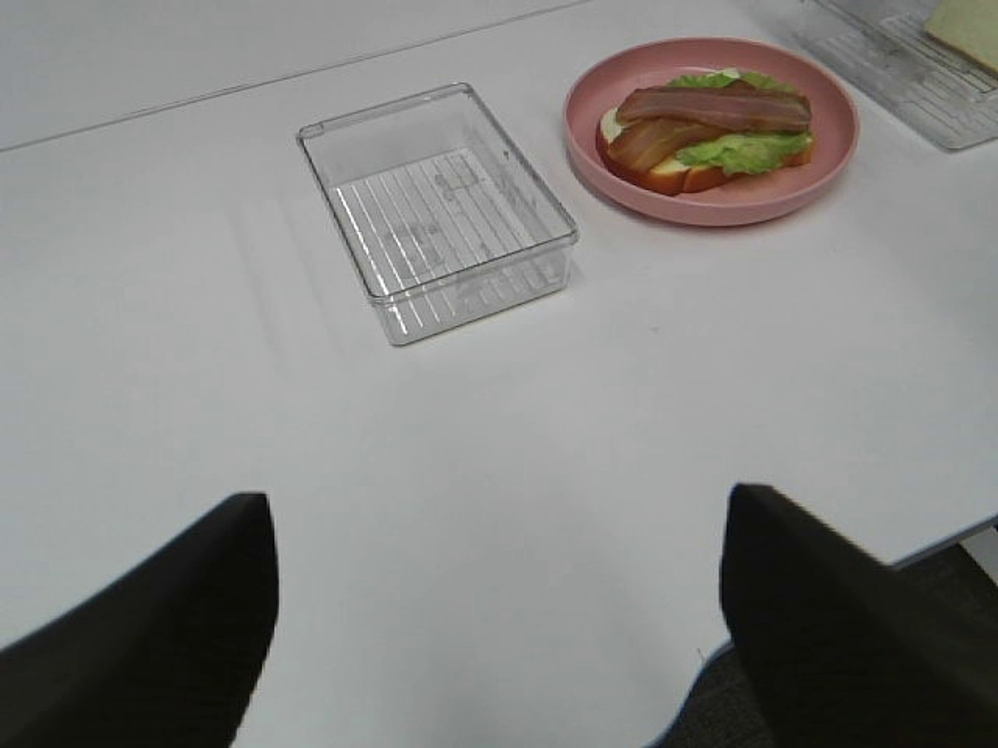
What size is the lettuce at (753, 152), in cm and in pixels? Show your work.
True size ~ 8.9 cm
Edge pixels: (676, 157), (803, 150)
Size in pixels = sqrt((803 - 676)**2 + (157 - 150)**2) = 127 px
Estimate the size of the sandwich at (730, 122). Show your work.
True size ~ 15.2 cm
Edge pixels: (601, 157), (809, 102)
Size in pixels = sqrt((809 - 601)**2 + (157 - 102)**2) = 215 px
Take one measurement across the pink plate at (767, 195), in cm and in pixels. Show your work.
True size ~ 20.3 cm
Edge pixels: (566, 131), (858, 131)
Size in pixels = 858 - 566 = 292 px
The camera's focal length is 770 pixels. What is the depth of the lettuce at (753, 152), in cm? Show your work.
Distance from the camera = focal length * true size / size in pixels = 770 * 8.9 / 127 = 54.0 cm
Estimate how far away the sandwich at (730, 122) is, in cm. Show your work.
Distance from the camera = focal length * true size / size in pixels = 770 * 15.2 / 215 = 54.4 cm
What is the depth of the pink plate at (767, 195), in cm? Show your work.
Distance from the camera = focal length * true size / size in pixels = 770 * 20.3 / 292 = 53.5 cm
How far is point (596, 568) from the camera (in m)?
0.372
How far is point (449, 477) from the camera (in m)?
0.410
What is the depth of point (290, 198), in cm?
57.1
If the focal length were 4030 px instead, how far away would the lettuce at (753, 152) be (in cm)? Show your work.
Distance from the camera = focal length * true size / size in pixels = 4030 * 8.9 / 127 = 282.4 cm
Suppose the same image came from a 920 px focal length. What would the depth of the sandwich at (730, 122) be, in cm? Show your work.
Distance from the camera = focal length * true size / size in pixels = 920 * 15.2 / 215 = 65.0 cm
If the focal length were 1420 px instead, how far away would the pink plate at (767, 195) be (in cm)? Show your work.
Distance from the camera = focal length * true size / size in pixels = 1420 * 20.3 / 292 = 98.7 cm
